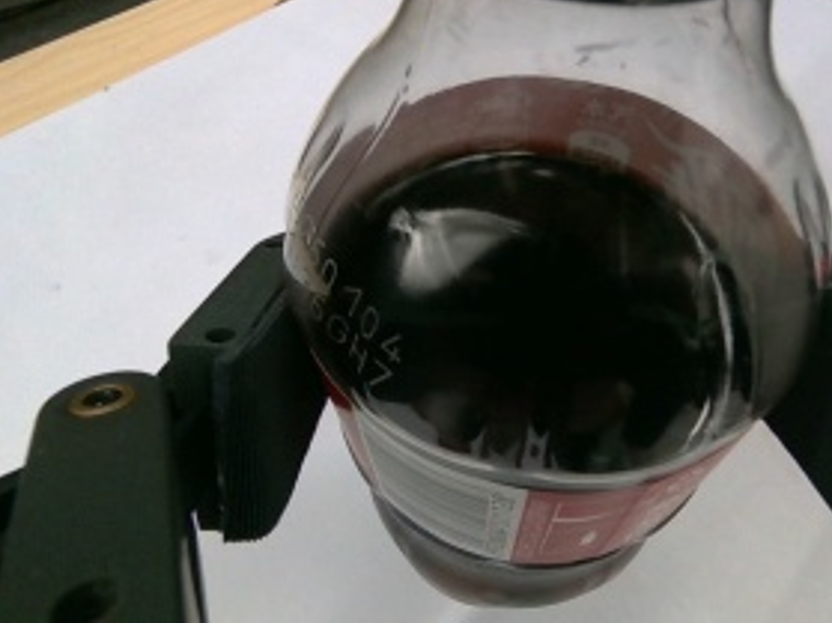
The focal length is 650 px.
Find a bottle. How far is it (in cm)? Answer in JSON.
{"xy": [559, 239], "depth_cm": 6.8}
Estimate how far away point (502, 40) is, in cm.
6.3
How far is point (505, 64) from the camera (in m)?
0.064
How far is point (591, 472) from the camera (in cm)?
7.2
